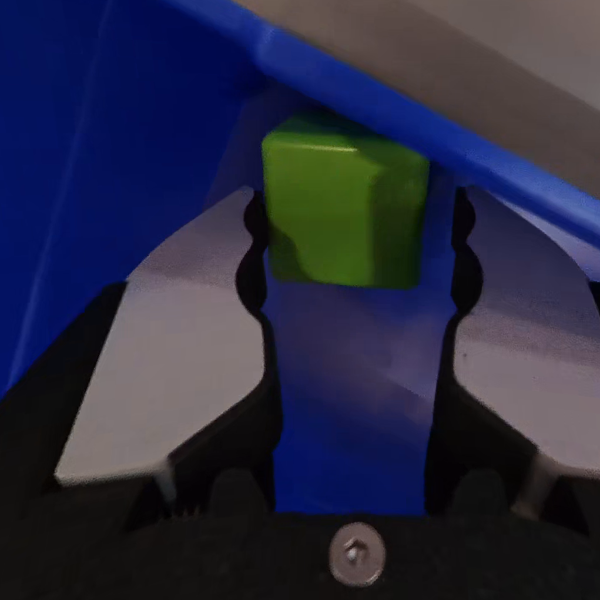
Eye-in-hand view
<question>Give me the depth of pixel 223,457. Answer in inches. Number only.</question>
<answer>2.9</answer>
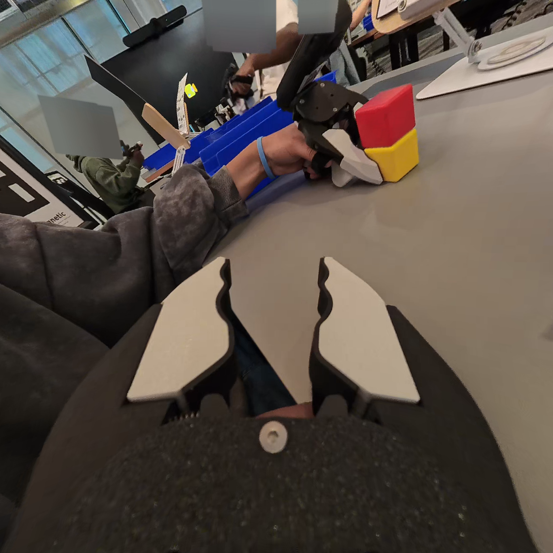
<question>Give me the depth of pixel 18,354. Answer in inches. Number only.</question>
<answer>8.5</answer>
